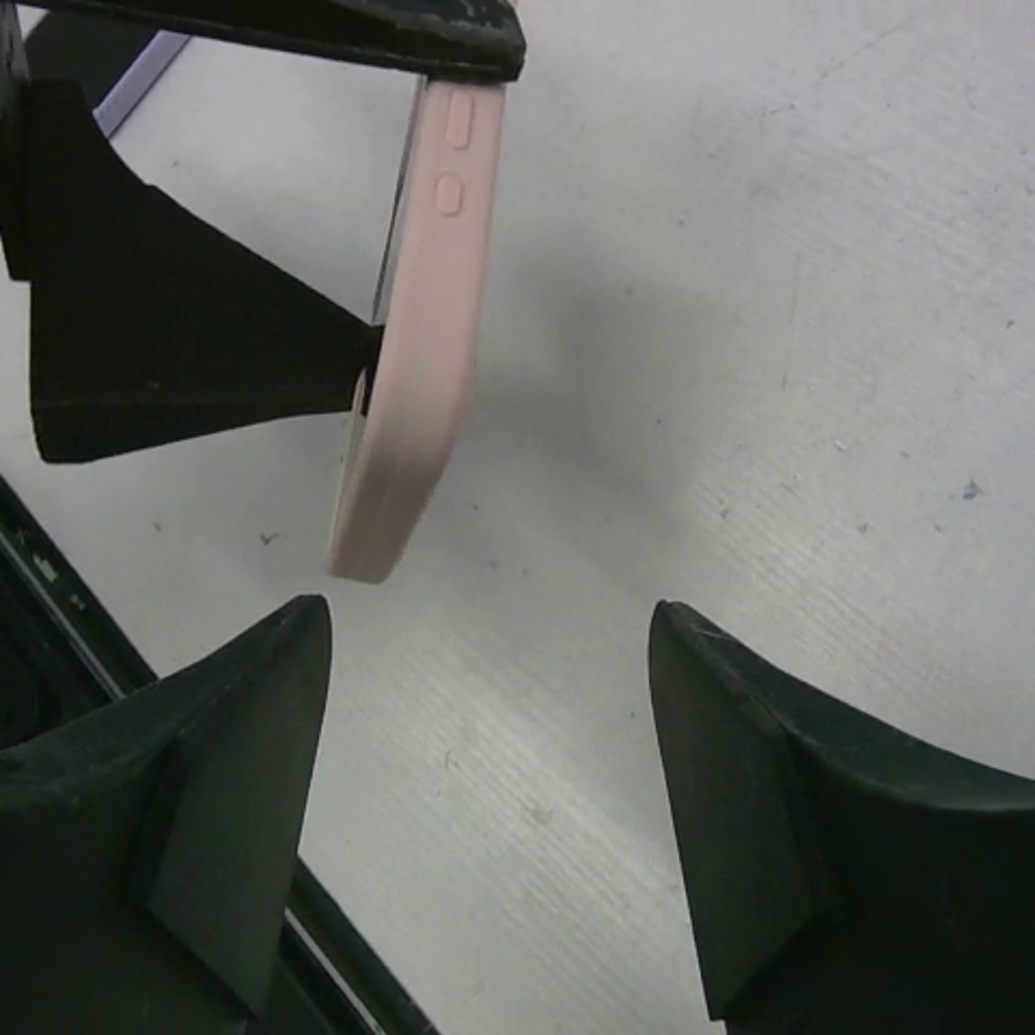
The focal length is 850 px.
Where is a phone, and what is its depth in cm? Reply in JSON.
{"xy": [412, 397], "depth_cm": 11.1}
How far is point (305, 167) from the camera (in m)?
0.341
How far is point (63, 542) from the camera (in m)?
0.334
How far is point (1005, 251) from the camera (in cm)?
25.0
